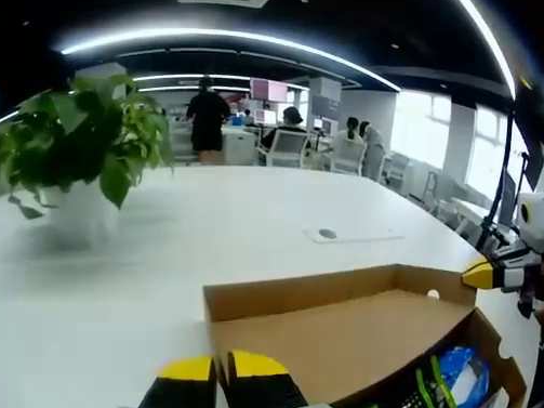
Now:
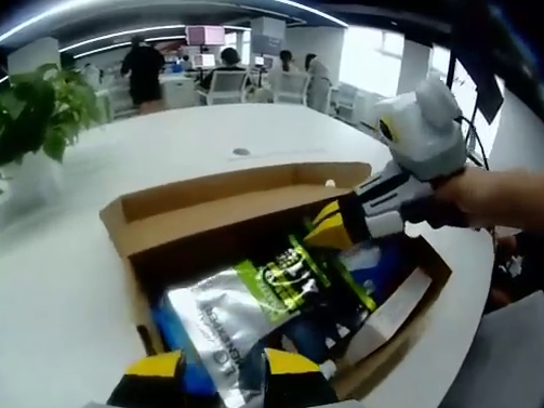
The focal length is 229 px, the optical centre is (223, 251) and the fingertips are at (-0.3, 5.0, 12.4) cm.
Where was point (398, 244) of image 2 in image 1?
[491, 366]
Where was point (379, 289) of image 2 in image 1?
out of view
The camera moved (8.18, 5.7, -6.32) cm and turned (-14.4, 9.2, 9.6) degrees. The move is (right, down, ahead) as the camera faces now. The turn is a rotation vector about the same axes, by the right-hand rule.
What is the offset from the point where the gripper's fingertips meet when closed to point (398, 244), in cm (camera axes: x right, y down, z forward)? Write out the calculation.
Same point in image 1: (491, 366)
Lens distortion: too large to triangulate
Depth ~ 21.9 cm
Right of the camera ~ 21.3 cm
Down from the camera ~ -0.9 cm
Offset = (right, down, depth) - fingertips = (21.3, -0.9, 21.9) - (-0.3, 5.0, 12.4) = (21.6, -5.9, 9.5) cm
Between the fingers? no
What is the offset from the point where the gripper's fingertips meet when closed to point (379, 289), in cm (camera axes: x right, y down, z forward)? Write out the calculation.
Same point in image 1: out of view, so can't triangulate
Depth ~ 19.1 cm
Right of the camera ~ 15.7 cm
Down from the camera ~ 3.9 cm
Offset = (right, down, depth) - fingertips = (15.7, 3.9, 19.1) - (-0.3, 5.0, 12.4) = (16.0, -1.1, 6.7) cm
Between the fingers? no
